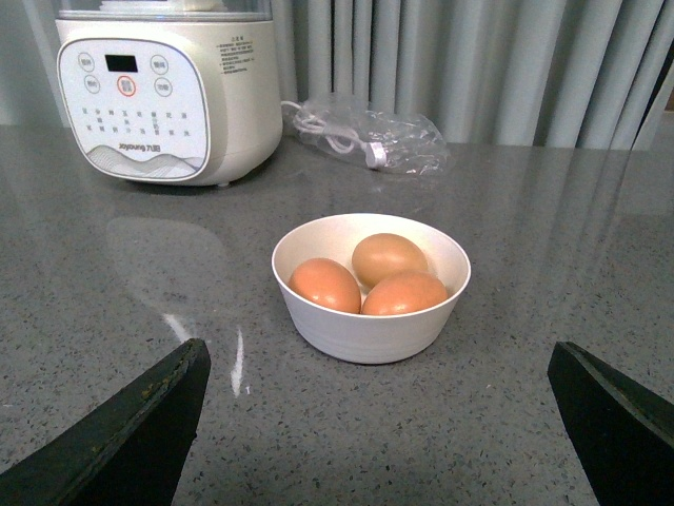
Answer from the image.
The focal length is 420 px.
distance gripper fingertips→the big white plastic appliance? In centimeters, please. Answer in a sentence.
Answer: I'd put it at 36.2 centimetres.
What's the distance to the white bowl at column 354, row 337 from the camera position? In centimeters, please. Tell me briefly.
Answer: Depth: 21.7 centimetres.
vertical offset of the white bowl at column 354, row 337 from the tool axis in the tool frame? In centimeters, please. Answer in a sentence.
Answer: It's 7.5 centimetres down.
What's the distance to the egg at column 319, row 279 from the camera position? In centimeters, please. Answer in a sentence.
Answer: I'd say 24.1 centimetres.
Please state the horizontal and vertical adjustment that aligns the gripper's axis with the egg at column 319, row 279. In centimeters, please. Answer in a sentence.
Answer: The gripper should go 1.9 centimetres left and 6.2 centimetres down.
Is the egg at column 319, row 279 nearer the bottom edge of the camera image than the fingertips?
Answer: No.
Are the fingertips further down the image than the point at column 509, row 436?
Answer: No.
